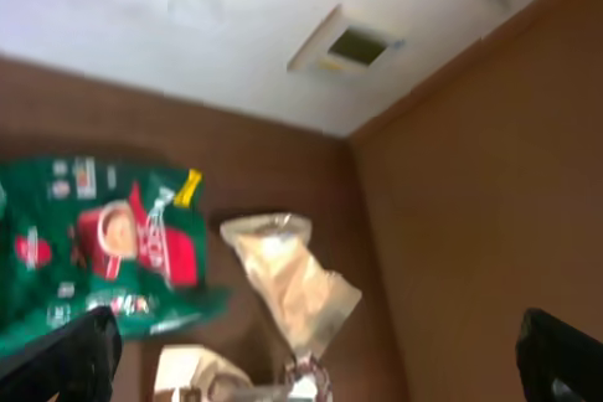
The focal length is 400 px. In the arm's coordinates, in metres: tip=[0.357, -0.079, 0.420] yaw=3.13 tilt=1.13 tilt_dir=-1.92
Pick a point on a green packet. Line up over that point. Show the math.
Green packet: pixel (103, 237)
Going straight down, the gripper lands: below the picture
Error right in the picture ≈ -0.023 m
Error up in the picture ≈ 0.143 m
Picture right, in the arm's axes = (cos(yaw), sin(yaw)) = (cos(3.13), sin(3.13)) = (-1.000, 0.012)
Picture up, in the arm's axes = (-sin(yaw), cos(yaw)) = (-0.012, -1.000)
Move = error right · picture right + error up · picture up = -0.023 · (-1.000, 0.012) + 0.143 · (-0.012, -1.000) = (0.021, -0.143) m
Target = tip + move = (0.357, -0.079) + (0.021, -0.143) = (0.378, -0.222) m
Length of the move = √(0.021² + (-0.143)²) = 0.145 m
Lined up before moving (within 0.02 m)? 0.145 ≥ 0.02, so no
